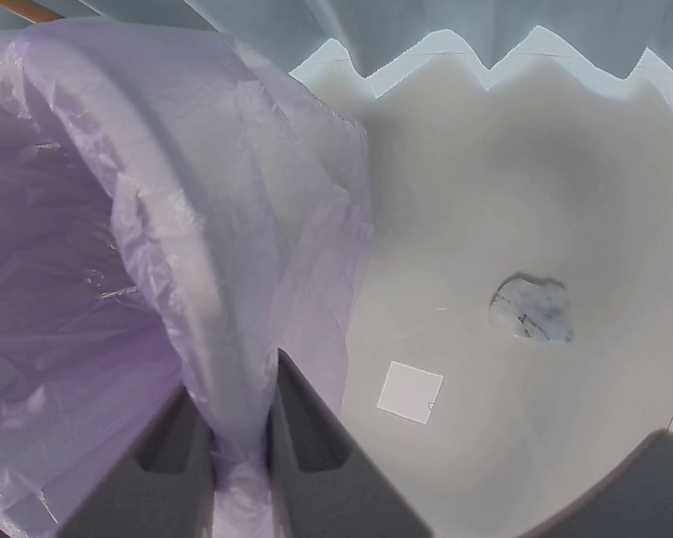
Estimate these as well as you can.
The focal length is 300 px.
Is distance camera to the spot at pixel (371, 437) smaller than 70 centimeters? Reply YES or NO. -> YES.
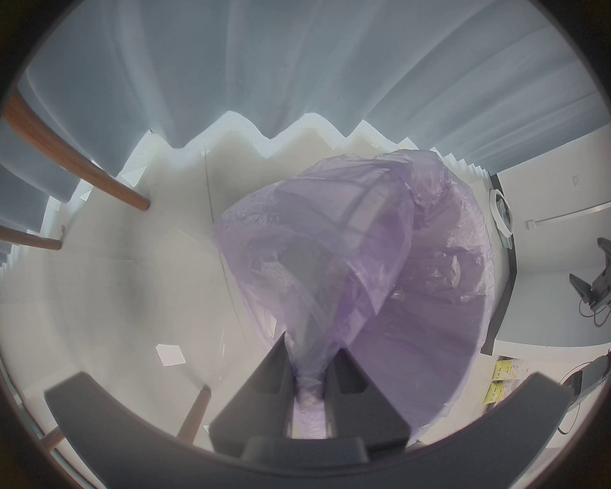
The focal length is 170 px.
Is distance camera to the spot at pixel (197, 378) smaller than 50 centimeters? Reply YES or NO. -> YES.
